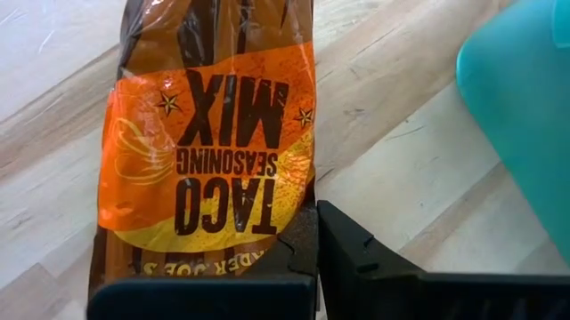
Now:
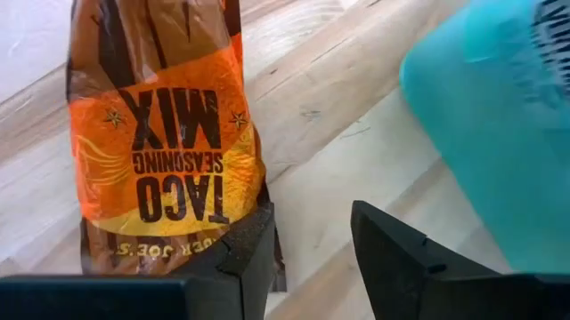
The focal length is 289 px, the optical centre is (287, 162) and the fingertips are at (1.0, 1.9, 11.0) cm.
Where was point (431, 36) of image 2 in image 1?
[497, 20]
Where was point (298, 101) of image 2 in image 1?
[341, 98]
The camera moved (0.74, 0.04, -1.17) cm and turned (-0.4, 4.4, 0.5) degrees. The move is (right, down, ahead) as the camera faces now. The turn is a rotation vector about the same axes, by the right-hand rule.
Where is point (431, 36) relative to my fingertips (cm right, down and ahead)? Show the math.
Same point in image 1: (497, 20)
Lens distortion: small
Corrected for the turn = (497, 20) rotated by (0.4, -4.4, -0.5) degrees = (464, 23)
Disparity in x = 464 - 431 = 33 px
Pixels from centre = 464 - 287 = 177 px
Depth = (focal length * move right - pixels from centre * move ahead) / disparity = (289 * 0.74 - 177 * (-1.17)) / 33 = (213.86 - (-207.09)) / 33 = 420.95 / 33 = 12.8 cm
Right of the camera = (x - centre x) * depth / focal length = (431 - 287) * 12.8 / 289 = 6.4 cm
Down from the camera = (y - centre y) * depth / focal length = (36 - 162) * 12.8 / 289 = -5.6 cm
Offset = (right, down, depth) - fingertips = (6.4, -5.6, 12.8) - (1.0, 1.9, 11.0) = (5.4, -7.5, 1.8) cm
Would closing now pinch that exact spot? no
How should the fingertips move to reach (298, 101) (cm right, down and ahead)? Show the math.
Same point in image 1: (341, 98)
Lens distortion: small
Corrected for the turn = (341, 98) rotated by (0.4, -4.4, -0.5) degrees = (318, 96)
Disparity in x = 318 - 298 = 20 px
Pixels from centre = 318 - 287 = 31 px
Depth = (focal length * move right - pixels from centre * move ahead) / disparity = (289 * 0.74 - 31 * (-1.17)) / 20 = (213.86 - (-36.27)) / 20 = 250.13 / 20 = 12.5 cm
Right of the camera = (x - centre x) * depth / focal length = (298 - 287) * 12.5 / 289 = 0.5 cm
Down from the camera = (y - centre y) * depth / focal length = (101 - 162) * 12.5 / 289 = -2.6 cm
Offset = (right, down, depth) - fingertips = (0.5, -2.6, 12.5) - (1.0, 1.9, 11.0) = (-0.5, -4.5, 1.5) cm
Would closing now pinch that exact spot? no
